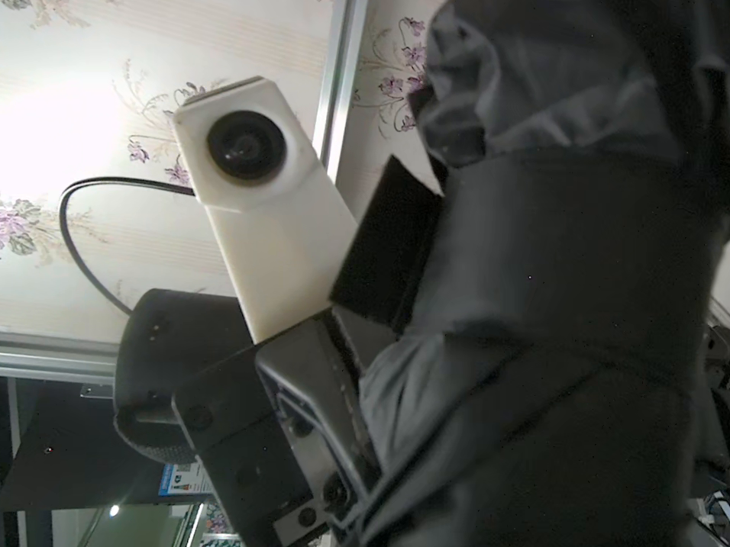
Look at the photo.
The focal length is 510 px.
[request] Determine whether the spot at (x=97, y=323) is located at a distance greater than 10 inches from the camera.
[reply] Yes
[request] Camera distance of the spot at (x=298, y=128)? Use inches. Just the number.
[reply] 6.6
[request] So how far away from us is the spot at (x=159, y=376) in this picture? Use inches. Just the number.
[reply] 9.8
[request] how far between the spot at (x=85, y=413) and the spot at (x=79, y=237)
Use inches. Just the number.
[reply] 9.8
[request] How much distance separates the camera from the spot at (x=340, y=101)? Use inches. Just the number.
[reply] 20.4
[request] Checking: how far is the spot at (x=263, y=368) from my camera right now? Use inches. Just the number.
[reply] 6.4
